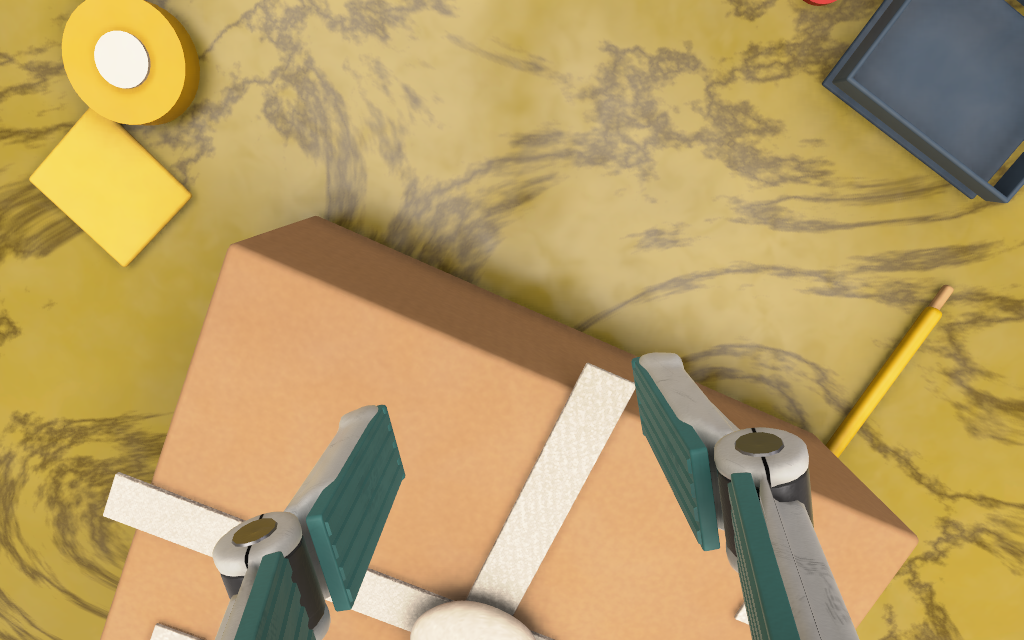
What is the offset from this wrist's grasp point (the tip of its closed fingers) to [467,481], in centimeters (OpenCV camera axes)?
(-3.0, 7.1, 23.5)

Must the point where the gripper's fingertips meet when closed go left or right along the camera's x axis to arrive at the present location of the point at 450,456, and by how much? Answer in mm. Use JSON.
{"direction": "left", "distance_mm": 40}

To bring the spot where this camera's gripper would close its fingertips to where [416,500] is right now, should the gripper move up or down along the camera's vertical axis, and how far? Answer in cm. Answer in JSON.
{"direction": "down", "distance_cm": 8.4}

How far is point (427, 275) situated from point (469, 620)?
24.8cm

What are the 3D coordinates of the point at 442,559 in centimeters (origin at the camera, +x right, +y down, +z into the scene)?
(-4.7, 16.1, 42.0)

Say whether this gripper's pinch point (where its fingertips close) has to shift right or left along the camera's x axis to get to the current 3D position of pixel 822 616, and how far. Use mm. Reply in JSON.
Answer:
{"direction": "right", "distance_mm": 42}

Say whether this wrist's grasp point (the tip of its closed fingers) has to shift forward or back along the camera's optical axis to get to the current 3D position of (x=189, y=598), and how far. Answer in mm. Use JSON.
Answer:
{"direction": "forward", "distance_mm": 263}

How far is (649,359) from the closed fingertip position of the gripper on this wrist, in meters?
0.044

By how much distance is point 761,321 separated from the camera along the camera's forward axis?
1.766ft

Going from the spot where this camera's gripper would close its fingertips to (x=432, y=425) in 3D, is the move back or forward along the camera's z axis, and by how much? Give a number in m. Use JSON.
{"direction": "forward", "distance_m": 0.225}

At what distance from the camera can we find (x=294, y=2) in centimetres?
47.6

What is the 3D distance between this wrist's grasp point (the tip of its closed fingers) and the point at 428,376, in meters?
0.223

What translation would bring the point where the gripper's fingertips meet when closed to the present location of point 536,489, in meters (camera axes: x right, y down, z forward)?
(0.015, 0.075, 0.232)

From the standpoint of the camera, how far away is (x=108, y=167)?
19.90 inches

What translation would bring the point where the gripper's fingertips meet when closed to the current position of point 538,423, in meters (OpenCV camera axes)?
(0.016, 0.031, 0.224)

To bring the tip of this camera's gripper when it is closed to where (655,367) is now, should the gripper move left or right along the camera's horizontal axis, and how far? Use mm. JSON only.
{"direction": "right", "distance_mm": 38}

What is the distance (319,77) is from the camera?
490mm

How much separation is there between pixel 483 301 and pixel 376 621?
242 millimetres

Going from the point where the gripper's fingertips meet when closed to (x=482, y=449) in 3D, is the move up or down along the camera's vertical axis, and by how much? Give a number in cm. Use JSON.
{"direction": "down", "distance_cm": 4.9}

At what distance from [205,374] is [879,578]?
0.459 meters
